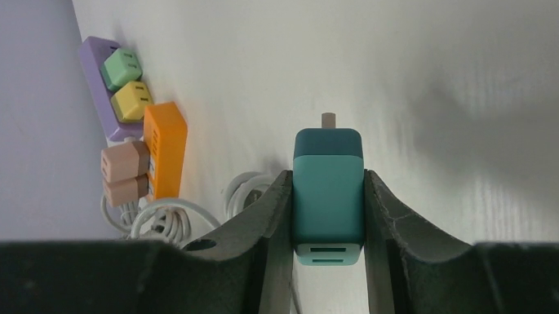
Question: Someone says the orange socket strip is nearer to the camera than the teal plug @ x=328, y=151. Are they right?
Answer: no

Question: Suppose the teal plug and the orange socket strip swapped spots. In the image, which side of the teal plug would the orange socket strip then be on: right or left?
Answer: right

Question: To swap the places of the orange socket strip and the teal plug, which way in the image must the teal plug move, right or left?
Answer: left

